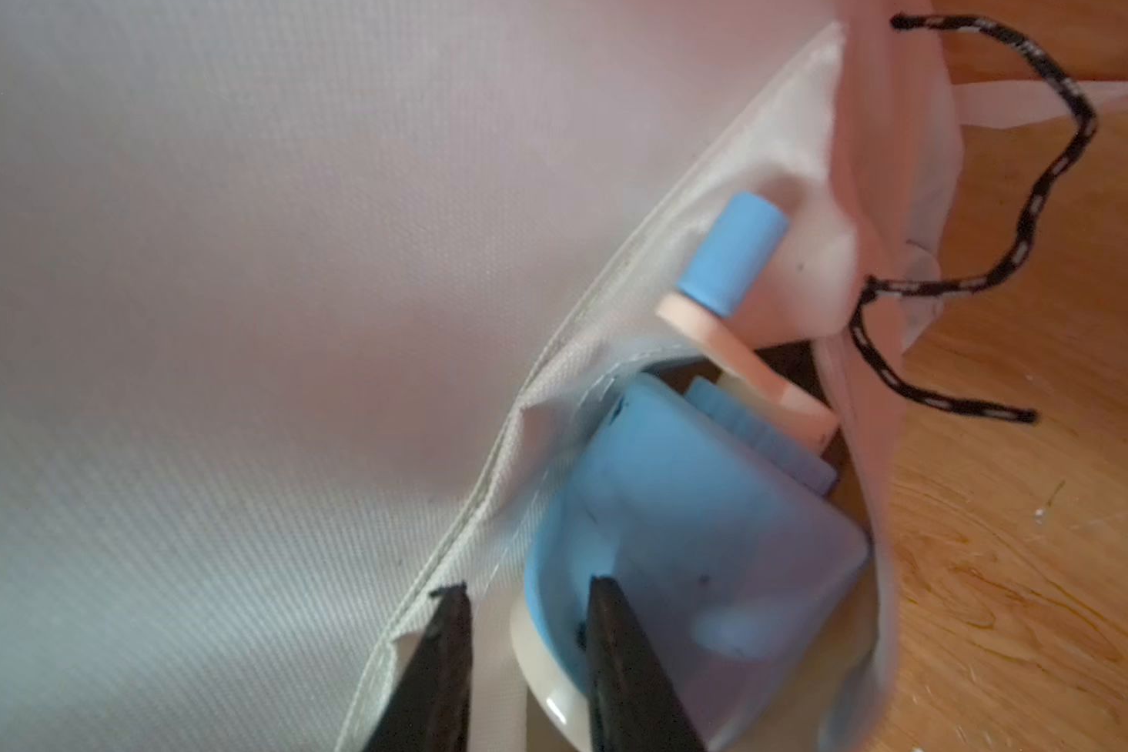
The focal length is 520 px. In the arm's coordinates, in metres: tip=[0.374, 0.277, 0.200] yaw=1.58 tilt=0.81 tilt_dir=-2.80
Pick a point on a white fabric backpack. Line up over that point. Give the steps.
White fabric backpack: at (279, 164)
Where the gripper would land: (654, 532)
Error right in the picture ≈ -0.013 m
Error up in the picture ≈ 0.057 m
Picture right, in the arm's axes = (cos(yaw), sin(yaw)) = (cos(1.58), sin(1.58)) = (-0.009, 1.000)
Picture up, in the arm's axes = (-sin(yaw), cos(yaw)) = (-1.000, -0.009)
Move = error right × picture right + error up × picture up = -0.013 × (-0.009, 1.000) + 0.057 × (-1.000, -0.009) = (-0.057, -0.014) m
Goal = tip + move = (0.374, 0.277) + (-0.057, -0.014) = (0.317, 0.263) m
Length of the move = √((-0.057)² + (-0.014)²) = 0.059 m
Lined up before moving (within 0.02 m)? 0.059 ≥ 0.02, so no
